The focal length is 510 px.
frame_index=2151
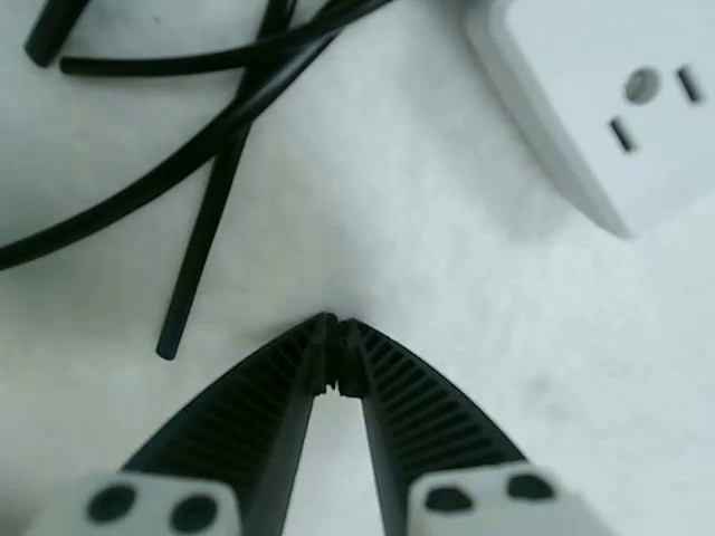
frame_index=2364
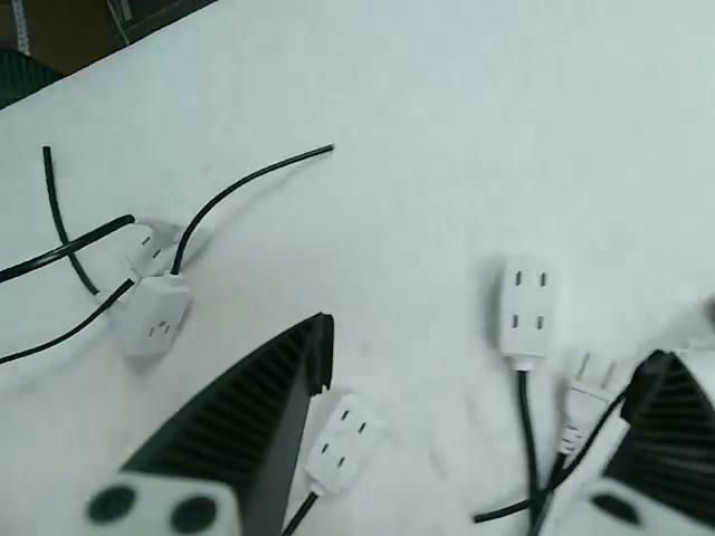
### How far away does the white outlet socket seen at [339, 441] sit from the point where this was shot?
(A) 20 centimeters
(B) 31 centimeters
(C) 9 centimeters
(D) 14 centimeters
B

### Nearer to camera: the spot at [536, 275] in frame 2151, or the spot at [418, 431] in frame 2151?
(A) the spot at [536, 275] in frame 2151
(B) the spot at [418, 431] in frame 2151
B

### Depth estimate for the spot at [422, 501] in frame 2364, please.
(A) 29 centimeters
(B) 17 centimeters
A

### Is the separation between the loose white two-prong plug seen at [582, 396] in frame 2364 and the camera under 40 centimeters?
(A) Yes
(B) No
A

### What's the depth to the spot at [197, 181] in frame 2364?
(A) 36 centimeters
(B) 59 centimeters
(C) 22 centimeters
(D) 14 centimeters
A

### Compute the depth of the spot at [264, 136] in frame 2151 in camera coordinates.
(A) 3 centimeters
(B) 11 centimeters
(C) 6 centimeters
B

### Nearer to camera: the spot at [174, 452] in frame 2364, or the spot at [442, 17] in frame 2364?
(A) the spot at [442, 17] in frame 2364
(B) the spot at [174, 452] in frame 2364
B

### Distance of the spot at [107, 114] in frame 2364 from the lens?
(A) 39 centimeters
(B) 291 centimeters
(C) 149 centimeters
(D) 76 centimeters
A

